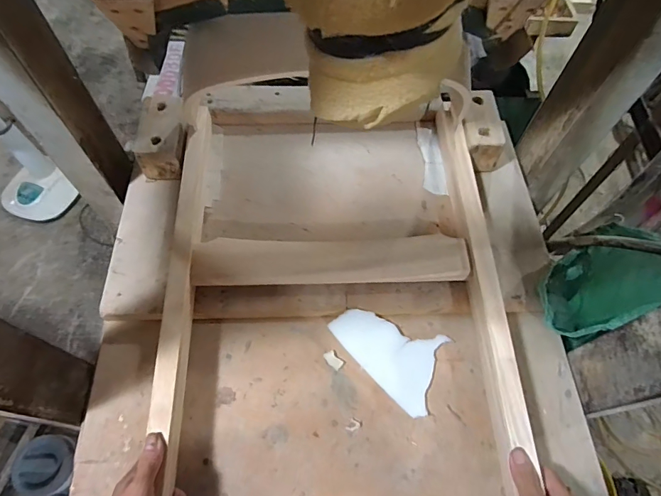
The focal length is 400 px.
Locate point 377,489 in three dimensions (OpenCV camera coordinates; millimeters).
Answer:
(65, 342, 555)

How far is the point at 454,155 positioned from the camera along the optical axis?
2.456 ft

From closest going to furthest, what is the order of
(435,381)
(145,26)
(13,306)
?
(145,26), (435,381), (13,306)

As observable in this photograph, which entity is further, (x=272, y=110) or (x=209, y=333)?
(x=272, y=110)

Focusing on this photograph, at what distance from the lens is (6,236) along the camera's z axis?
171.3 cm

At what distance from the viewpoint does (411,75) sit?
0.120m

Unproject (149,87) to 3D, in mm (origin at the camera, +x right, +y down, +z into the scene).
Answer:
(-601, -529, 1347)

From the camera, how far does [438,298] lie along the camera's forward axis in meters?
0.669

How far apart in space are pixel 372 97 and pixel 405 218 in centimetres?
63.0

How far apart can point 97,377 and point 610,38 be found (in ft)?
3.074

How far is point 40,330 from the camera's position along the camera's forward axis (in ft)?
5.119

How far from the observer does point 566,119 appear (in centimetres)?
73.0

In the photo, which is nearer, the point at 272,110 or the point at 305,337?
the point at 305,337

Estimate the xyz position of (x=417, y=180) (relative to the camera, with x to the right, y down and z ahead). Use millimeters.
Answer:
(166, -127, 783)

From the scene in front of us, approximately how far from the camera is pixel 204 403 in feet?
1.979

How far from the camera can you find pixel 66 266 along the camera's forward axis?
168.1cm

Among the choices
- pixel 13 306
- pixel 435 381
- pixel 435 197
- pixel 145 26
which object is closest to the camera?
pixel 145 26

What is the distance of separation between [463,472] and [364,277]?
31.7 centimetres

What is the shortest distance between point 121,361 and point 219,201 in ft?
1.052

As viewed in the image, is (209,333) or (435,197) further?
(435,197)

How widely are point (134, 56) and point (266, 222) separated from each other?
12.81 inches

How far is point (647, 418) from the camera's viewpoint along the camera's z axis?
1409 mm

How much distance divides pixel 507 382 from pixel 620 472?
1.207 metres
